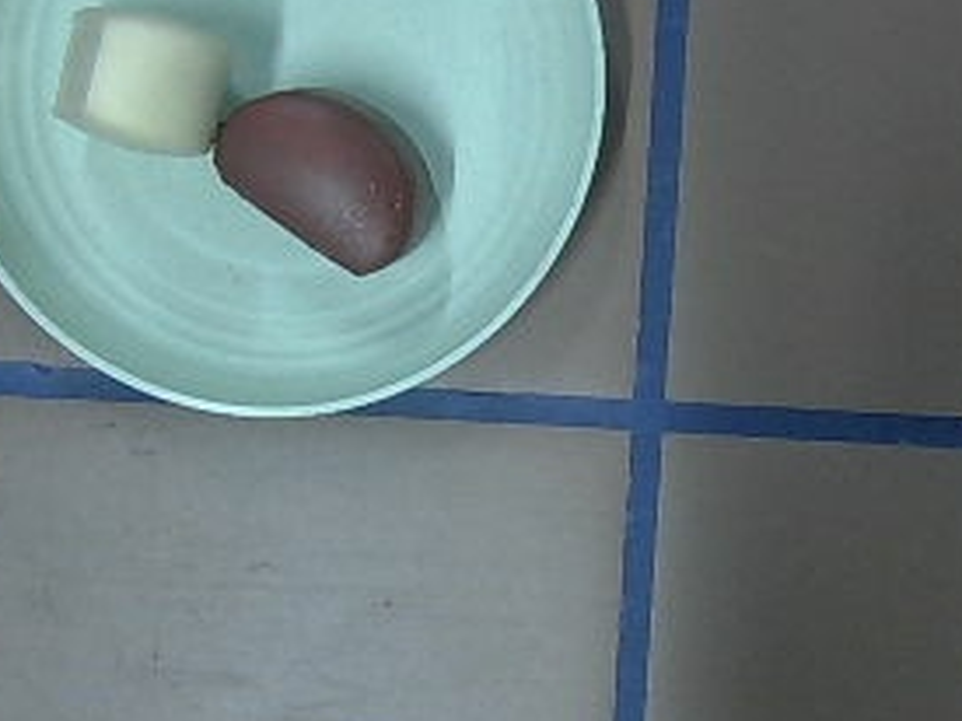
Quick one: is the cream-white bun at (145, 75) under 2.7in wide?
yes
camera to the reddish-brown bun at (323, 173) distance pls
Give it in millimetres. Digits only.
464
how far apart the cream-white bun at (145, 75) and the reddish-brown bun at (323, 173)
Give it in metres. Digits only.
0.055
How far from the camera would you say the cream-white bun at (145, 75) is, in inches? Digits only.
17.6
